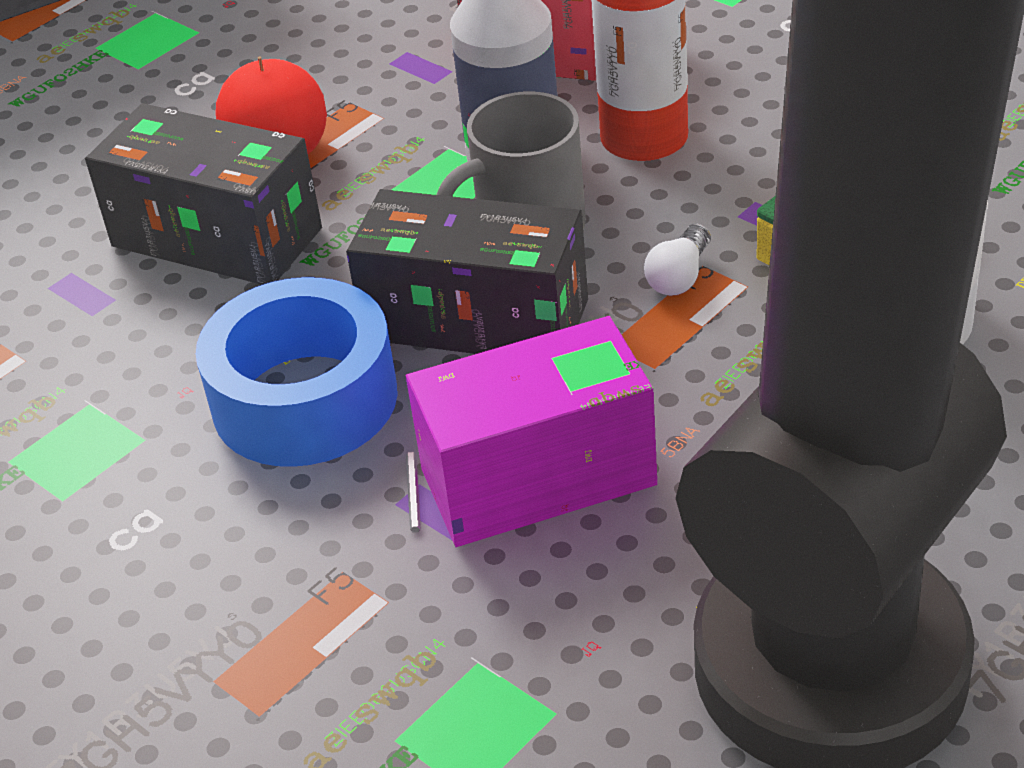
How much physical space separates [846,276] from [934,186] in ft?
0.164

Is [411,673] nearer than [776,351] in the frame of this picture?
No

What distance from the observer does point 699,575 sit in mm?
924

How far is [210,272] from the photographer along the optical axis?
3.754 feet

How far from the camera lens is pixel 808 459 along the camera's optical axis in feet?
2.335

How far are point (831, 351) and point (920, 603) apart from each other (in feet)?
0.737

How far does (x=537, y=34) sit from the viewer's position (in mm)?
1127

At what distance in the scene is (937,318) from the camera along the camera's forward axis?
2.194 feet

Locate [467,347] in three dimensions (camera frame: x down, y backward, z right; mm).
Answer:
(-22, -1062, -27)

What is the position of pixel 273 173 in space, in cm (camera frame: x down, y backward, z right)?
(-13.0, -109.5, -14.7)

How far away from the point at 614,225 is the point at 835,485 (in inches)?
18.25

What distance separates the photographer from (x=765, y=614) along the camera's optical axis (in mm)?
780

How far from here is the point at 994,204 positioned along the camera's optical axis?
1.127 metres

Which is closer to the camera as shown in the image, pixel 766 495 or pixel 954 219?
pixel 954 219

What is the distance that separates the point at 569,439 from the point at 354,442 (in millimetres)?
146

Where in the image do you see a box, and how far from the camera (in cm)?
(206, 193), 109.4 cm

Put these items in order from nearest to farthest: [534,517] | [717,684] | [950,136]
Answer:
[950,136] → [717,684] → [534,517]

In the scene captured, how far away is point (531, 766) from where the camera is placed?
0.846 meters
